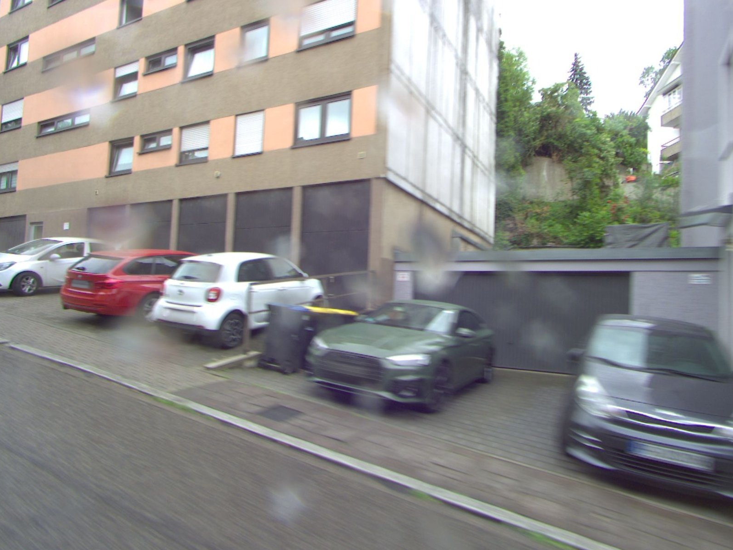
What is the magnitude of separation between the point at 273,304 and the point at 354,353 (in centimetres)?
241

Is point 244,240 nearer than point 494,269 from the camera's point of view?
No

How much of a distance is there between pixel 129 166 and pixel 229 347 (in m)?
14.3

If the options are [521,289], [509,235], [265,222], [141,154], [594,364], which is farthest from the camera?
[509,235]

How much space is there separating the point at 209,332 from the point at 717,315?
9.36 meters

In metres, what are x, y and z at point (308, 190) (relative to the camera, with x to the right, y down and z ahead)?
(-1.58, -2.20, 12.49)

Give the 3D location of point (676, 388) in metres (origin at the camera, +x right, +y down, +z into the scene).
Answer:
(2.92, 1.03, 4.10)

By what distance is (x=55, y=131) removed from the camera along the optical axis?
1906 cm

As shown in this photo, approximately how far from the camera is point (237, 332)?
26.2 ft

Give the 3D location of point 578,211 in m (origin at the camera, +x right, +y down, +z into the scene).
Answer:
(11.29, -3.26, 23.66)

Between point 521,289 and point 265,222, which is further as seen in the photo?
point 265,222

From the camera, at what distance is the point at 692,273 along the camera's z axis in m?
8.61

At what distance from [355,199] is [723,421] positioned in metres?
9.23

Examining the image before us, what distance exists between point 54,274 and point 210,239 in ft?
13.3

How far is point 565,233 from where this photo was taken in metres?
22.3

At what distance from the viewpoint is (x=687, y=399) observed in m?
3.91

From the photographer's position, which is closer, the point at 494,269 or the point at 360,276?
the point at 494,269

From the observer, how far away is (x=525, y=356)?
33.2ft

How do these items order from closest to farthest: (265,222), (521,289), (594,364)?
(594,364), (521,289), (265,222)

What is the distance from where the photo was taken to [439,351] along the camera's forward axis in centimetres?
576

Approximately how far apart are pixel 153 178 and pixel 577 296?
538 inches

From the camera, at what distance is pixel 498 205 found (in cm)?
2307

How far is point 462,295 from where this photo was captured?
36.0ft
